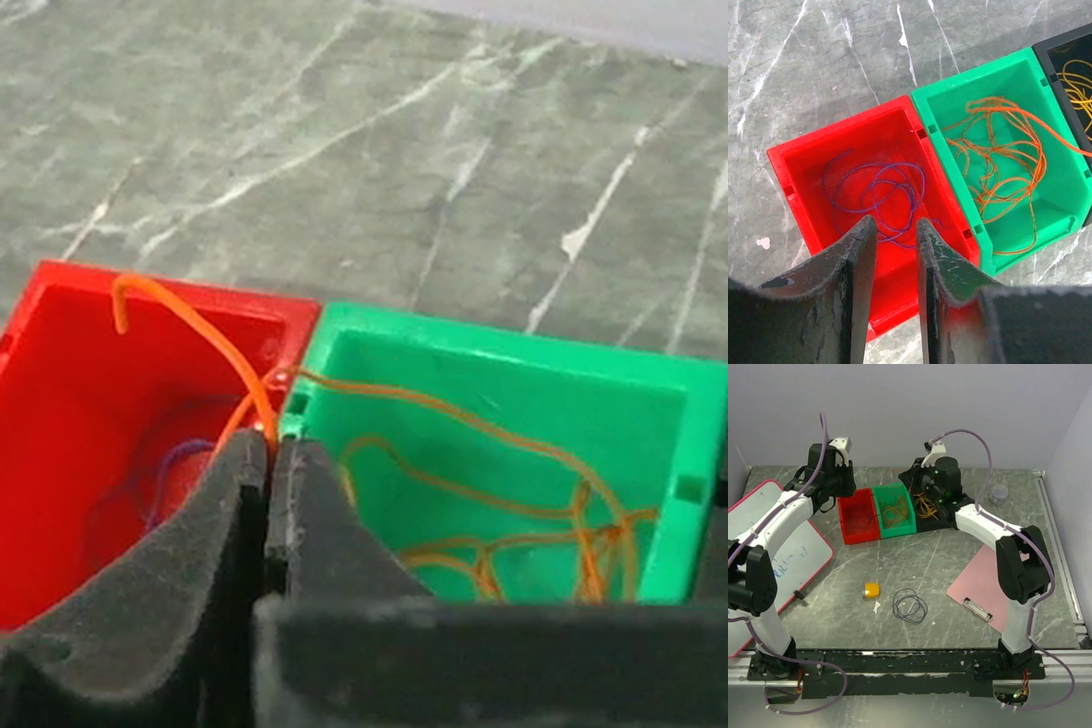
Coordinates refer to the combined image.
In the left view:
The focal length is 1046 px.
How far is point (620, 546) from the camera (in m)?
0.32
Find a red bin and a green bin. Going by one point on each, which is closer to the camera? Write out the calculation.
Red bin: at (5, 482), depth ≈ 36.8 cm
Green bin: at (654, 397), depth ≈ 27.1 cm
Depths: 27.1 < 36.8
Closer to the camera: green bin
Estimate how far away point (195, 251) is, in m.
0.46
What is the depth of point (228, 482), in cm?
11.7
